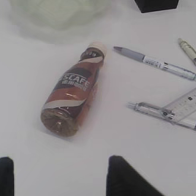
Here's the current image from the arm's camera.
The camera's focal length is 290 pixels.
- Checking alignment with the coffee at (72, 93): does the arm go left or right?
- Right
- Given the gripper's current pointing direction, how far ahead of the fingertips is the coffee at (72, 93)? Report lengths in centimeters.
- 26.1 cm
